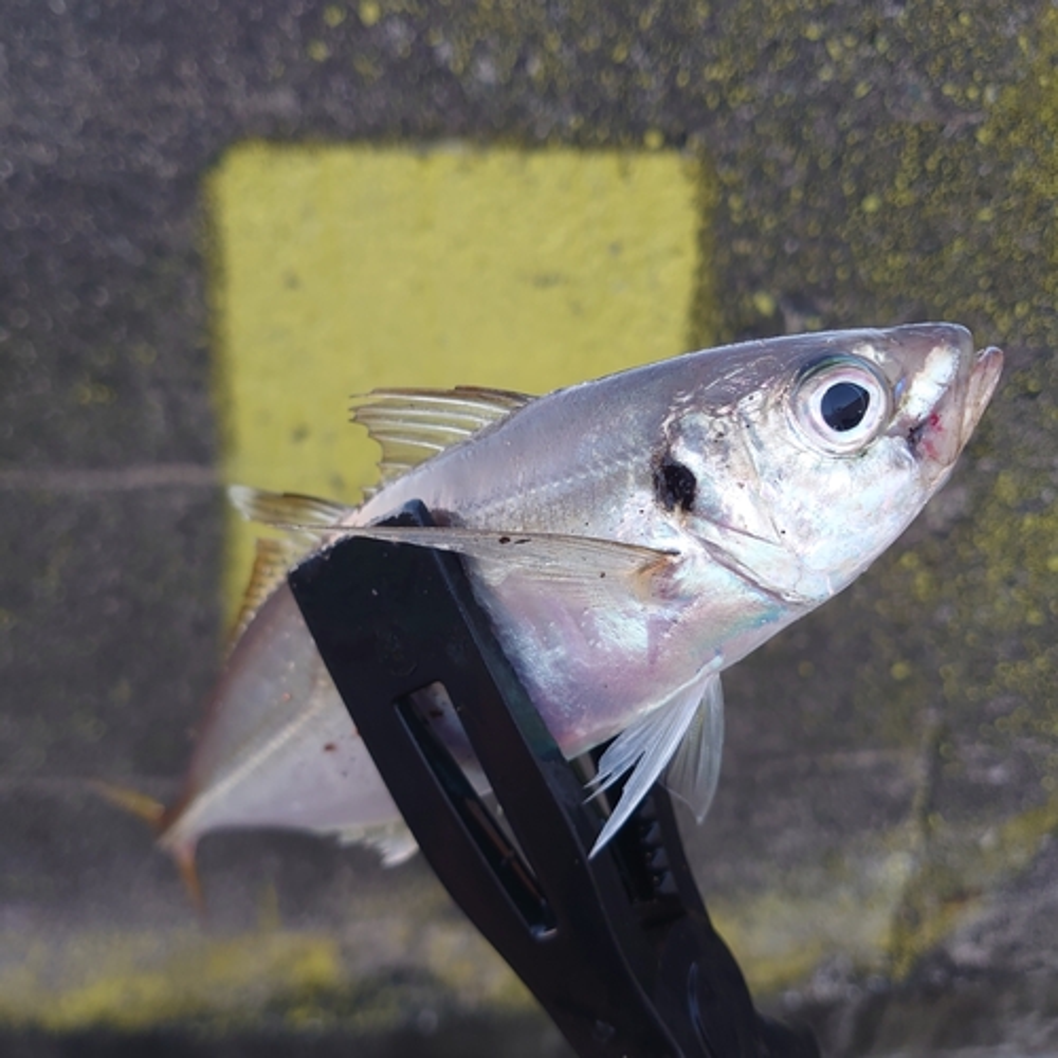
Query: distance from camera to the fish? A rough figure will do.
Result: The camera is 13 cm from the fish.
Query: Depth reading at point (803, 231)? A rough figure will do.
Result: Looks like 19 cm.
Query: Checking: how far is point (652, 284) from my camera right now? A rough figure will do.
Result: Roughly 20 cm.
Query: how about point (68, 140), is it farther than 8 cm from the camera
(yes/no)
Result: Yes
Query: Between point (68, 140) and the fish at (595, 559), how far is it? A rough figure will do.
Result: I get 13 cm.
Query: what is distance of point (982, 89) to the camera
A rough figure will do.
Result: Somewhere near 19 cm.
